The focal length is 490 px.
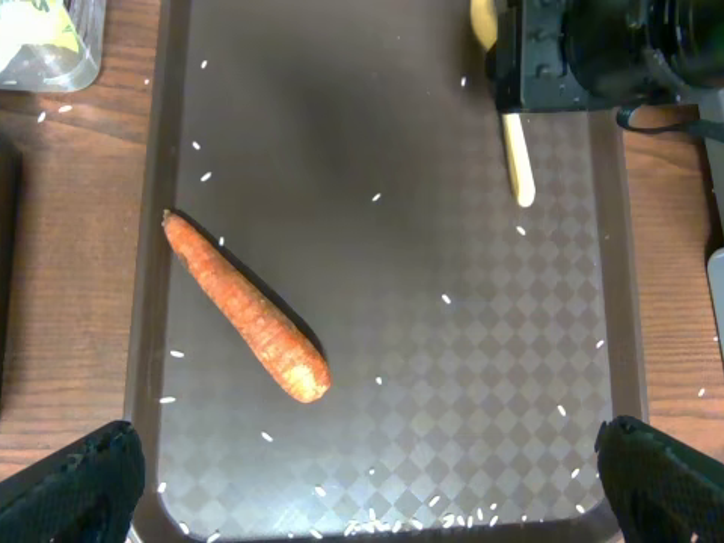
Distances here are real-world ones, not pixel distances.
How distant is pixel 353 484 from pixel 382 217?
0.156 metres

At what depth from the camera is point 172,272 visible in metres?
0.274

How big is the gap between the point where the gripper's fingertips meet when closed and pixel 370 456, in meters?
0.195

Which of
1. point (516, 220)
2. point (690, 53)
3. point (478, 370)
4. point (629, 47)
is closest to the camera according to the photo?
point (690, 53)

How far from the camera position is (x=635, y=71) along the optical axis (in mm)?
200

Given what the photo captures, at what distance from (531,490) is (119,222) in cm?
28.7

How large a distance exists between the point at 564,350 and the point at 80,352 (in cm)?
28.4

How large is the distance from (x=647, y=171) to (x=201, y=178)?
30.7 cm

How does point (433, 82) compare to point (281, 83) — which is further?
point (433, 82)

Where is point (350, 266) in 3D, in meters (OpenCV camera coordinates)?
(-0.007, -0.003, 0.293)

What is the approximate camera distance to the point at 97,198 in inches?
10.91

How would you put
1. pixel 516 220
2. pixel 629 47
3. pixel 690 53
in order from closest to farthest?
pixel 690 53 < pixel 629 47 < pixel 516 220

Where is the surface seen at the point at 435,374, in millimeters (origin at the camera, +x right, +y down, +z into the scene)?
(43, 62, 291)

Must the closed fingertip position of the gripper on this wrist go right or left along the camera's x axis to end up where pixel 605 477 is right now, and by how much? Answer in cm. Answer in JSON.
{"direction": "right", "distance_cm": 4.5}

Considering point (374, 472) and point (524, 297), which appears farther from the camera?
point (524, 297)

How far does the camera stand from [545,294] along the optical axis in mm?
314

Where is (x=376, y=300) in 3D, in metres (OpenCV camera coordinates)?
(0.009, 0.018, 0.292)

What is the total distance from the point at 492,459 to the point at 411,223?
149 millimetres

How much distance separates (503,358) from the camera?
0.301 m

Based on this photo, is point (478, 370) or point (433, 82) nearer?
point (478, 370)

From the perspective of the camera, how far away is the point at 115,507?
0.088 meters

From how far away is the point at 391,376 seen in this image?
0.286m

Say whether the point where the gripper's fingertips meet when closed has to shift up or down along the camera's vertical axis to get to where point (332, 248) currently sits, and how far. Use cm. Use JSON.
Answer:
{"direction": "up", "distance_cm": 4.8}

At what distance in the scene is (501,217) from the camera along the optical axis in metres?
0.317

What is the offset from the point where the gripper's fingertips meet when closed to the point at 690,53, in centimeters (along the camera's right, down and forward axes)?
(11.9, -11.3, 7.9)

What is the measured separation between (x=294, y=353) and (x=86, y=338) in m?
0.115

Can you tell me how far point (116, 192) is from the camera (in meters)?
0.280
